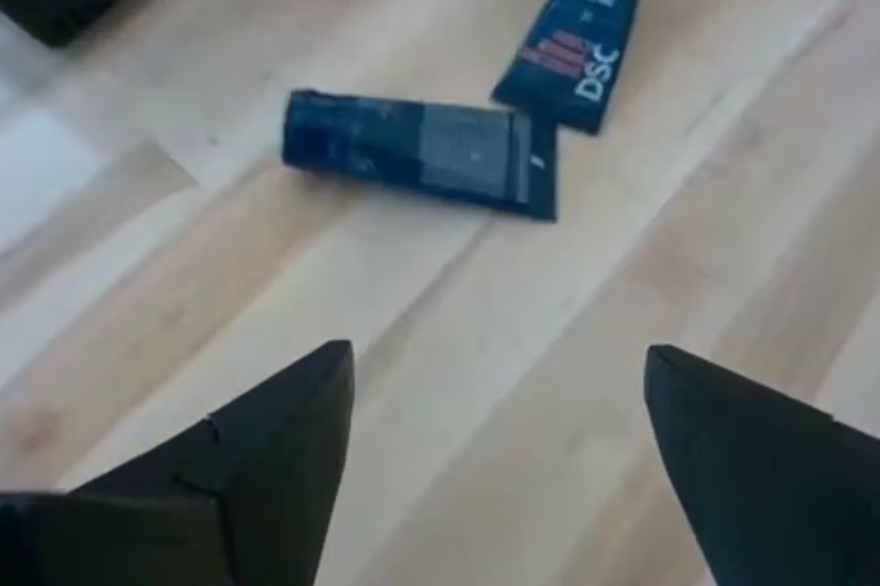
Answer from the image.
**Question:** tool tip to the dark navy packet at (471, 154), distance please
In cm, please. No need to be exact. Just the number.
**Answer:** 12

